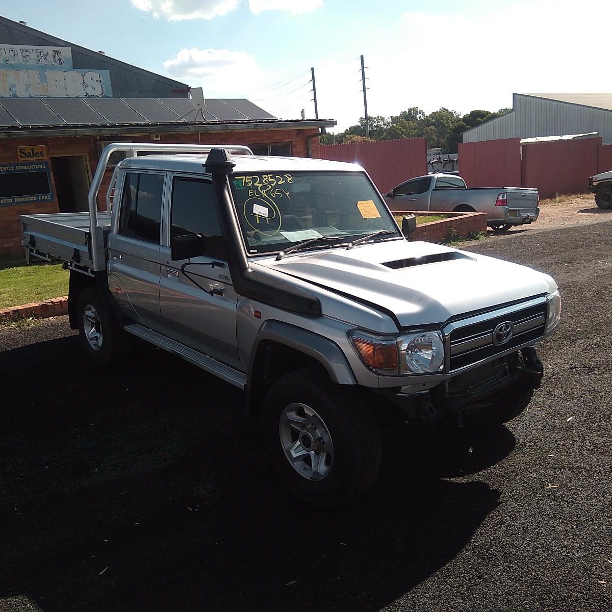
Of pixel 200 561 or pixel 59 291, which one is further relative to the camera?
pixel 59 291

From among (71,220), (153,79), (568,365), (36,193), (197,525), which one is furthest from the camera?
(153,79)

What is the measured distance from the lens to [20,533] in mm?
3615

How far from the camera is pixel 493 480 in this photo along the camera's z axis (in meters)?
3.99

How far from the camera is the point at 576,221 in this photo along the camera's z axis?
57.5 feet

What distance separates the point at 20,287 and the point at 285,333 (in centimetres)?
795

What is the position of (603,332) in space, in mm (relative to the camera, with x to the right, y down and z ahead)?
(3258, 288, 6867)

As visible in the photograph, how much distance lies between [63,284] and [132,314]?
4952 mm

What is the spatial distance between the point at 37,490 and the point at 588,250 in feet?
35.7

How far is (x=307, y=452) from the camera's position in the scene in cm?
381

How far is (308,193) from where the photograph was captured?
15.8ft

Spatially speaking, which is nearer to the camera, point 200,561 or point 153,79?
point 200,561

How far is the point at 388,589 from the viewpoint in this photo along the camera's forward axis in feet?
10.0

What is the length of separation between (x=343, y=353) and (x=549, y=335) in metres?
1.60

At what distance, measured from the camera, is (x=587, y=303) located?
8.09 metres

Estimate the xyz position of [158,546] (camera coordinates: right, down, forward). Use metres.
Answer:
(-0.81, 1.32, 3.45)

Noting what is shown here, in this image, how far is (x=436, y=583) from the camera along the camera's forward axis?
10.1 feet

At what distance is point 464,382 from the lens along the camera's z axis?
3814 mm

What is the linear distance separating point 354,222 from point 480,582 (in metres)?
2.77

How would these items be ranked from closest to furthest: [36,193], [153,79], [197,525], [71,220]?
1. [197,525]
2. [71,220]
3. [36,193]
4. [153,79]

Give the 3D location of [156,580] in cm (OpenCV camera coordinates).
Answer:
(-75, 139, 317)

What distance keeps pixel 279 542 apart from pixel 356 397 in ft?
2.96

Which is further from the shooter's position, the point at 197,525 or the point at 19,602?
the point at 197,525
